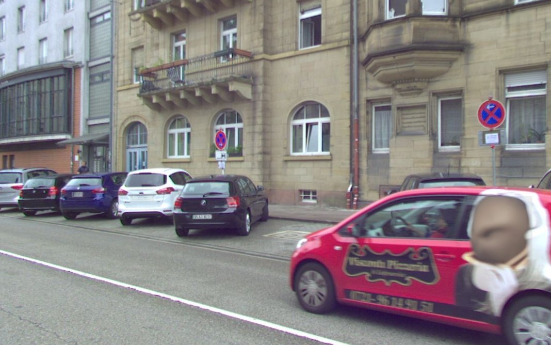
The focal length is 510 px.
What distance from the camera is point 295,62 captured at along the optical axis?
18429 mm

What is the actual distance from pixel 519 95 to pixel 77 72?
24.9 meters

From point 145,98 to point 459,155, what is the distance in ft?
45.9

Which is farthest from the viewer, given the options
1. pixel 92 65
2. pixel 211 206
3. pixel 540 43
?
pixel 92 65

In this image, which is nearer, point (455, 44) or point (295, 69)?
point (455, 44)

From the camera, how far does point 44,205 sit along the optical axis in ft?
57.8

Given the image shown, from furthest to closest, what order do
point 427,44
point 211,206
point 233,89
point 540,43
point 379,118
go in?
point 233,89 > point 379,118 > point 427,44 > point 540,43 > point 211,206

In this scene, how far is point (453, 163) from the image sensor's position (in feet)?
47.0

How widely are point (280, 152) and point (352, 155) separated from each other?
3249mm

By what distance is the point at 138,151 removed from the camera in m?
26.1

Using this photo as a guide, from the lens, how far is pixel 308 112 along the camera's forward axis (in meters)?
18.4

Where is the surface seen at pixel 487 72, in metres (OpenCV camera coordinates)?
(5.74, -2.64, 13.63)

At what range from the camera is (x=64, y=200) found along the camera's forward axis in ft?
53.7

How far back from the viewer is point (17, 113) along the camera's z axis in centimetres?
3375

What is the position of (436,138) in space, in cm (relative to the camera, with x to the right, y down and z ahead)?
(473, -98, 1482)

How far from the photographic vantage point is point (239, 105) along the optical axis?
19.9 m

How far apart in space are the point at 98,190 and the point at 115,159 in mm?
11364

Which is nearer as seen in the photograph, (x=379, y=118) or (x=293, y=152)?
(x=379, y=118)

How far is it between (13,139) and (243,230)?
1088 inches

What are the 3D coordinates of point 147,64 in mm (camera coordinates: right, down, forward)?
(-6192, -5097, 25126)

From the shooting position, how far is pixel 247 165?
19.5m

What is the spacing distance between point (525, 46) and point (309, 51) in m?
7.29

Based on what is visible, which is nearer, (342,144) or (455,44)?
(455,44)
